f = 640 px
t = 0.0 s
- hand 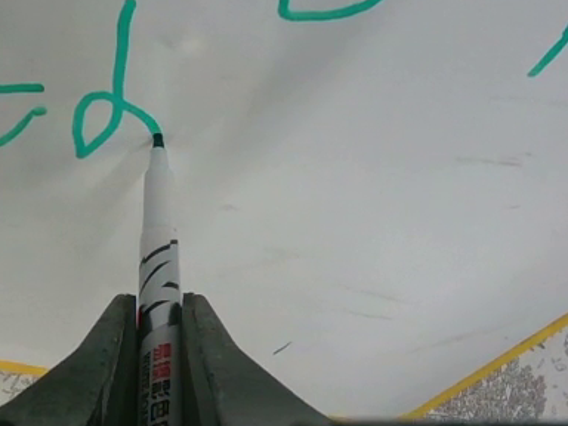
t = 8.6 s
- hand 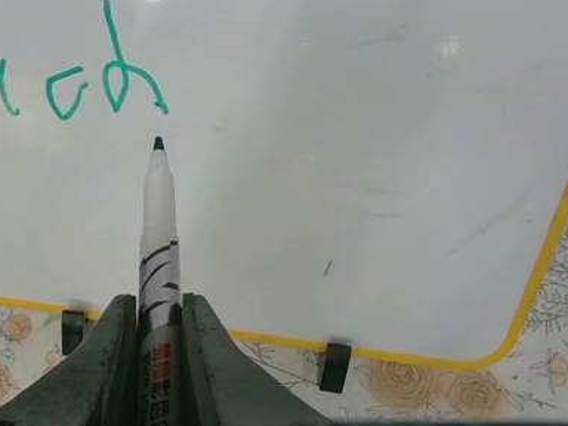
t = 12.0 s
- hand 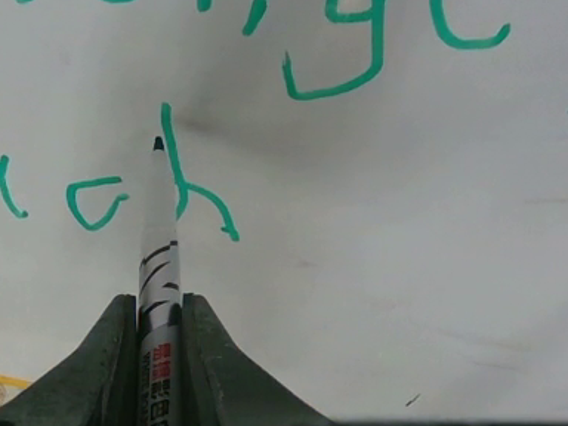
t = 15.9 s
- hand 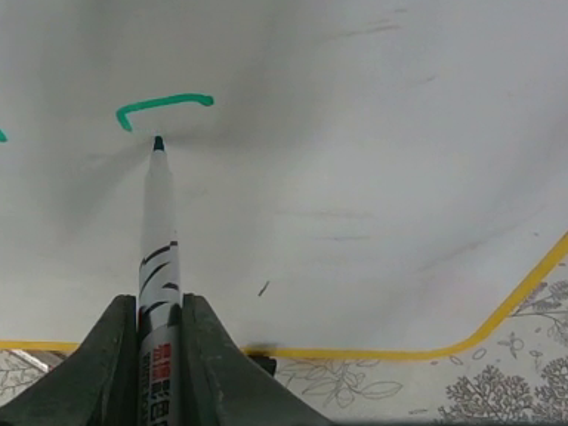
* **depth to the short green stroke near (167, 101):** 174 mm
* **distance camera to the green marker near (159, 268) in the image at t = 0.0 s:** 146 mm
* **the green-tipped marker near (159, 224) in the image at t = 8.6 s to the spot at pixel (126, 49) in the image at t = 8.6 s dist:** 160 mm
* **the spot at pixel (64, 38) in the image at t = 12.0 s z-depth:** 174 mm
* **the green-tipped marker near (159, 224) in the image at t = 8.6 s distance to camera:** 155 mm
